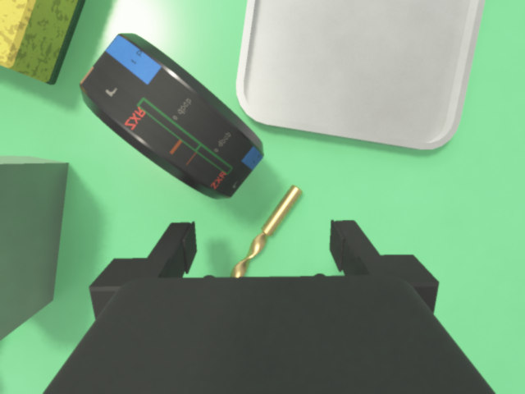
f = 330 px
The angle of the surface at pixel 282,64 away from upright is 90 deg.
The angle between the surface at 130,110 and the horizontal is 9 deg.
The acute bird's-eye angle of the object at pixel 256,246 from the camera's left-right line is 55 deg.
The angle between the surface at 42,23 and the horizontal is 90 deg.
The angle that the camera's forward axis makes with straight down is 8 deg.
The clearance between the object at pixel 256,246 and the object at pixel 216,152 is 0.037 m.
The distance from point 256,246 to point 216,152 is 0.094 m.
